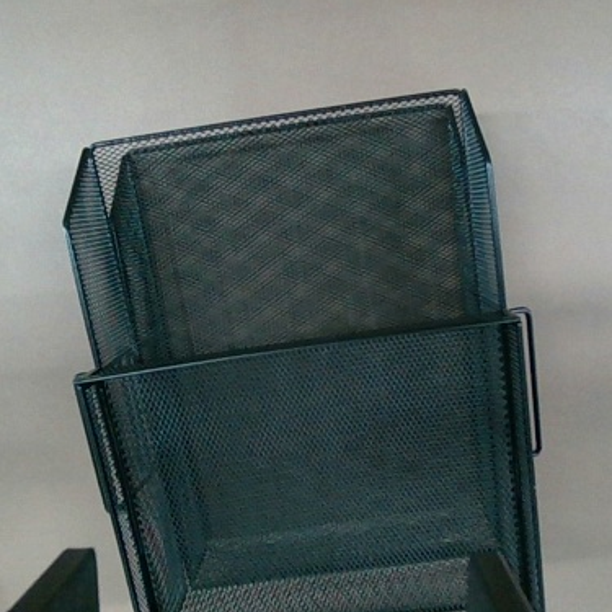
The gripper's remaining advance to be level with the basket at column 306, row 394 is 33.7 cm.
